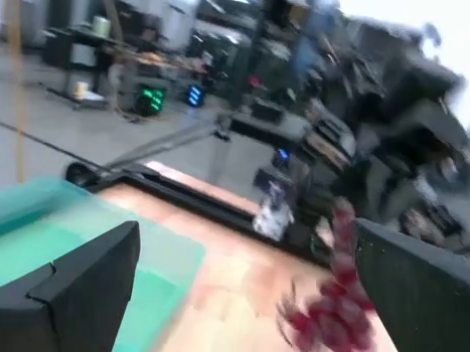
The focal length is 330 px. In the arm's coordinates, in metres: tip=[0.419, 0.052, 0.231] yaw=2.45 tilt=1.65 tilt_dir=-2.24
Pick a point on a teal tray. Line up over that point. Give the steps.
Teal tray: pixel (39, 240)
Where the gripper would land: below the picture
Gap right in the picture ≈ -0.187 m
Gap up in the picture ≈ 0.295 m
Picture right, in the arm's axes = (cos(yaw), sin(yaw)) = (cos(2.45), sin(2.45)) = (-0.770, 0.638)
Picture up, in the arm's axes = (-sin(yaw), cos(yaw)) = (-0.638, -0.770)
Move = gap right × picture right + gap up × picture up = -0.187 × (-0.770, 0.638) + 0.295 × (-0.638, -0.770) = (-0.044, -0.346) m
Goal = tip + move = (0.419, 0.052) + (-0.044, -0.346) = (0.375, -0.294) m
Distance to move = √((-0.044)² + (-0.346)²) = 0.349 m
Lined up before the move (within 0.02 m)? 0.349 ≥ 0.02, so no
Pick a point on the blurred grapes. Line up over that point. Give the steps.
Blurred grapes: pixel (332, 292)
Where the gripper would land: below the picture
Gap right in the picture ≈ 0.138 m
Gap up in the picture ≈ 0.165 m
Picture right, in the arm's axes = (cos(yaw), sin(yaw)) = (cos(2.45), sin(2.45)) = (-0.770, 0.638)
Picture up, in the arm's axes = (-sin(yaw), cos(yaw)) = (-0.638, -0.770)
Move = gap right × picture right + gap up × picture up = 0.138 × (-0.770, 0.638) + 0.165 × (-0.638, -0.770) = (-0.212, -0.039) m
Goal = tip + move = (0.419, 0.052) + (-0.212, -0.039) = (0.207, 0.013) m
Distance to move = √((-0.212)² + (-0.039)²) = 0.216 m
Lined up before the move (within 0.02 m)? 0.216 ≥ 0.02, so no
